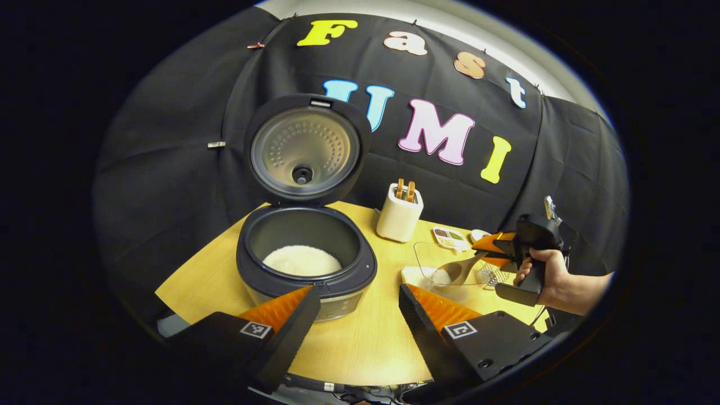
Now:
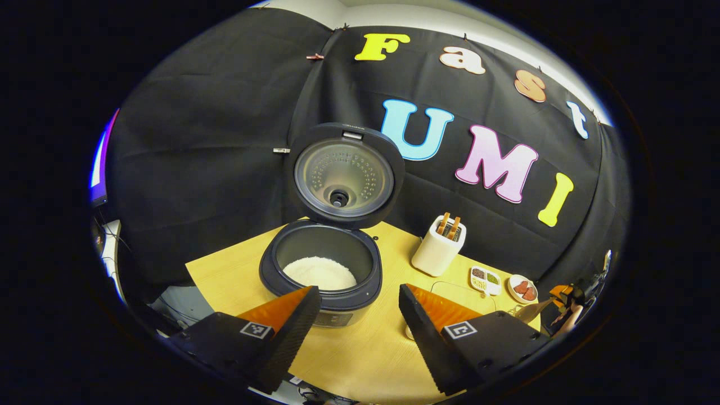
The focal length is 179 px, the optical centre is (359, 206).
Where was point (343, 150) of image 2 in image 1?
[305, 120]
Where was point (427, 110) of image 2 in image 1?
[368, 88]
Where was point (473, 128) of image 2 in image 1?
[413, 102]
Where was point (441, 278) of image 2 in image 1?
[410, 243]
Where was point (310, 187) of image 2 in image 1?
[269, 168]
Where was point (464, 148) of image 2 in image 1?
[405, 120]
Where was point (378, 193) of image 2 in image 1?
[343, 162]
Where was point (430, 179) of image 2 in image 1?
[375, 151]
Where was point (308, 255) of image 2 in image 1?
[281, 245]
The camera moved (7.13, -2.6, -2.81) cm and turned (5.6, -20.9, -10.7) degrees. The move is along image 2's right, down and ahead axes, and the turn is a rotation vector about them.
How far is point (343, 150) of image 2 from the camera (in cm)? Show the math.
Match in image 1: (305, 120)
Lens distortion: too large to triangulate
Depth by eye ≈ 31.2 cm
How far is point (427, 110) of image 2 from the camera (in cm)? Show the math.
Match in image 1: (368, 88)
Lens distortion: too large to triangulate
Depth by eye ≈ 67.8 cm
